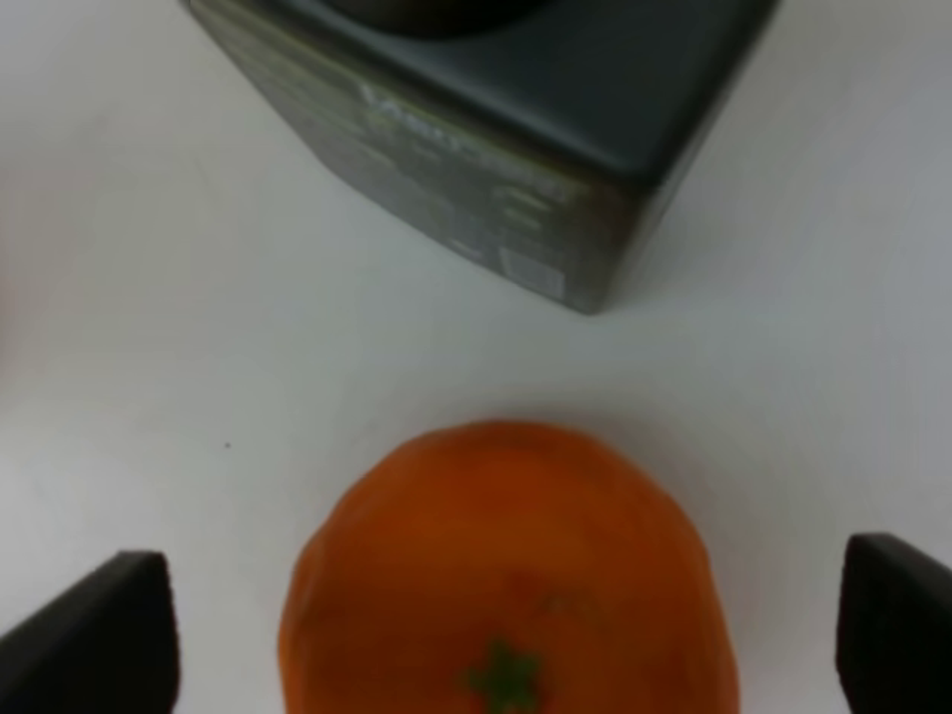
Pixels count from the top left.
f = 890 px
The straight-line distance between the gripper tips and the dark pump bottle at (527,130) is 6 cm.
